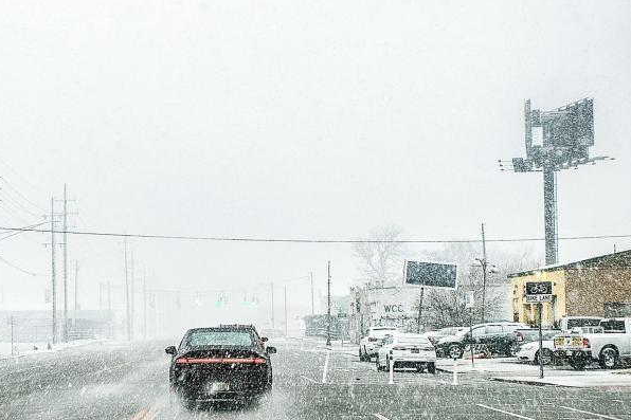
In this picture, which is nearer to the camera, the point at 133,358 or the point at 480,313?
the point at 133,358

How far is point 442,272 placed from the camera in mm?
63777

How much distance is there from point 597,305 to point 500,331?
9911mm

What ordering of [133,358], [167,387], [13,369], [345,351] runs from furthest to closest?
[345,351]
[133,358]
[13,369]
[167,387]

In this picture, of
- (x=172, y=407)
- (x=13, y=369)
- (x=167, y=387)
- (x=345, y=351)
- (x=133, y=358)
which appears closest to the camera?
(x=172, y=407)

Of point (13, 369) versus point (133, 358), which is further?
point (133, 358)

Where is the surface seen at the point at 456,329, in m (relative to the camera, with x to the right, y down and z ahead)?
(7.70, 6.66, 52.22)

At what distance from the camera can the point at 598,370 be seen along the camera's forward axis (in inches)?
1360

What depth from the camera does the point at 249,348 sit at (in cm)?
1920

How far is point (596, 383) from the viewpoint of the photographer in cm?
2740

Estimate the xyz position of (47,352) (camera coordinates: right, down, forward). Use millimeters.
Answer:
(-18599, 9955, 61685)

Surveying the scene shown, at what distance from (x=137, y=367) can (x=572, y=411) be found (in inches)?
785

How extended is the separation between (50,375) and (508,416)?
17.9 m

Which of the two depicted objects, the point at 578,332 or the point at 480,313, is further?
the point at 480,313

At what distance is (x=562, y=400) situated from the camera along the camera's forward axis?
22.2 metres

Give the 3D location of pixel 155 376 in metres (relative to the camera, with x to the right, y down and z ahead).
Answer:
(-5.19, 5.39, 29.17)

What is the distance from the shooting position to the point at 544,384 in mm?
28101

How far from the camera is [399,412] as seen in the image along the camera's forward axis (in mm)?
18099

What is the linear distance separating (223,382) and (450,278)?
4441 centimetres

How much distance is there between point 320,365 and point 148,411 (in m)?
24.4

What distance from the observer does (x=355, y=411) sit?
712 inches

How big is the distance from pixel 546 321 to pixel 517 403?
1718 inches

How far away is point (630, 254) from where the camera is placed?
5612 cm
